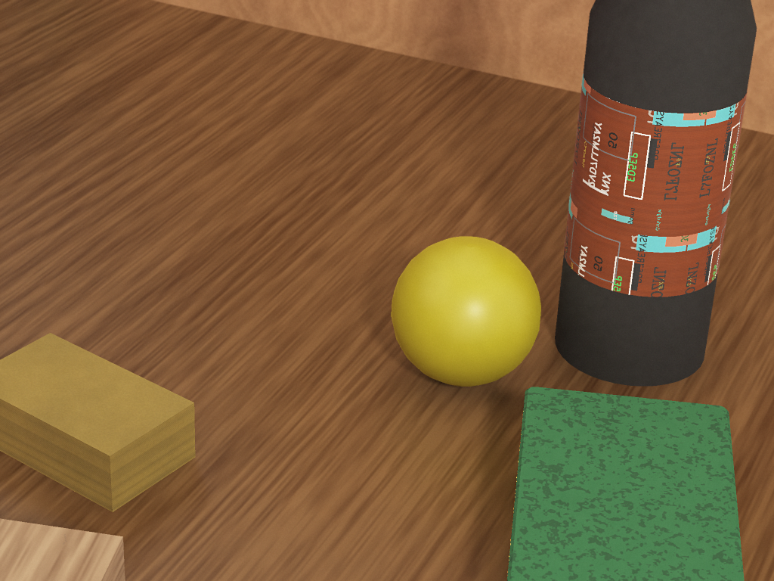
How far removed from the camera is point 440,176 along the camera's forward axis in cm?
81.0

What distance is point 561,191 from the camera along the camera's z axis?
2.632 feet

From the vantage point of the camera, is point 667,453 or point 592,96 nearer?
point 667,453

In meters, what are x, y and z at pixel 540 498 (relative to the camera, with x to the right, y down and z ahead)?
(0.049, 0.066, 0.544)

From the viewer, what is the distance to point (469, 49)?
1.01 m

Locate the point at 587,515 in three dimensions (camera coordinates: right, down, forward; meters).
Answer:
(0.063, 0.071, 0.538)

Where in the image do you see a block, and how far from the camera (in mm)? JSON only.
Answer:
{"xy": [91, 422], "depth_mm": 582}

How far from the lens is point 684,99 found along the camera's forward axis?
599 mm

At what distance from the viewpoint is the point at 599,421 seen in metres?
0.58

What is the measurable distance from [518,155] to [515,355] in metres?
0.22

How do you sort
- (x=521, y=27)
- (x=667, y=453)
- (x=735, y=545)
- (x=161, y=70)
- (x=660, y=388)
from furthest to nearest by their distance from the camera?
(x=521, y=27) > (x=161, y=70) > (x=660, y=388) > (x=667, y=453) > (x=735, y=545)

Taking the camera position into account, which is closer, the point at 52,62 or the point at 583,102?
the point at 583,102

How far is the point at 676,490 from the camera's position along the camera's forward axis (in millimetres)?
551

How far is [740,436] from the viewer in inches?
24.90

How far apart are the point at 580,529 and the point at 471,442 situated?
9.7 centimetres

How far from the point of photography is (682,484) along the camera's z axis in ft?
1.82

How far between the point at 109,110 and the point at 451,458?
331 millimetres

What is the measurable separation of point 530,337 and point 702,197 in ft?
0.27
